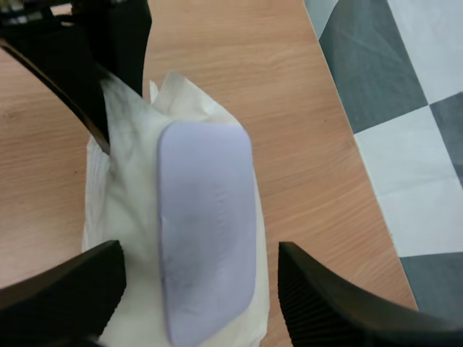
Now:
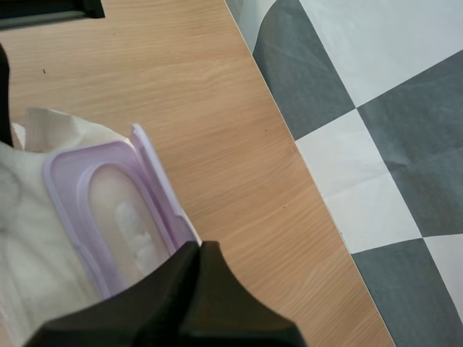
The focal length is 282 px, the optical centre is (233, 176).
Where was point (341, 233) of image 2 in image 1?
[391, 234]
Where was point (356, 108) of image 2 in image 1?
[428, 104]
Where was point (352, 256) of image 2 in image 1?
[401, 259]
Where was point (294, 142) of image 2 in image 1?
[353, 136]
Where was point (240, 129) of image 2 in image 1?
[300, 117]
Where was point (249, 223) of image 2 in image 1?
[301, 211]
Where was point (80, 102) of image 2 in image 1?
[152, 76]
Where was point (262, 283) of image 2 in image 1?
hidden
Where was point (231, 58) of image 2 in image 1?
[297, 42]
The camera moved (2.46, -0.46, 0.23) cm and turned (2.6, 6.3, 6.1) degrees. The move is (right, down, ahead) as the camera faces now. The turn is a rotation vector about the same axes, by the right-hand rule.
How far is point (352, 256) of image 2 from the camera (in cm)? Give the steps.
In image 1: (401, 259)
Lens distortion: small
With the camera's turn undone = (401, 259) rotated by (-2.6, -6.3, -6.1) degrees = (371, 252)
Shift in x = 371 − 352 = 19 px
Pixels from centre = 371 − 233 = 138 px
Depth = (focal length × move right − pixels from centre × move ahead) ÷ shift = (282 × 2.46 − 138 × 0.23) ÷ 19 = (693.72 − 31.74) ÷ 19 = 661.98 ÷ 19 = 34.8 cm
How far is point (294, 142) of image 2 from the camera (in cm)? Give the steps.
In image 1: (353, 136)
Lens distortion: small
With the camera's turn undone = (353, 136) rotated by (-2.6, -6.3, -6.1) degrees = (313, 140)
Shift in x = 313 − 294 = 19 px
Pixels from centre = 313 − 233 = 80 px
Depth = (focal length × move right − pixels from centre × move ahead) ÷ shift = (282 × 2.46 − 80 × 0.23) ÷ 19 = (693.72 − 18.4) ÷ 19 = 675.32 ÷ 19 = 35.5 cm
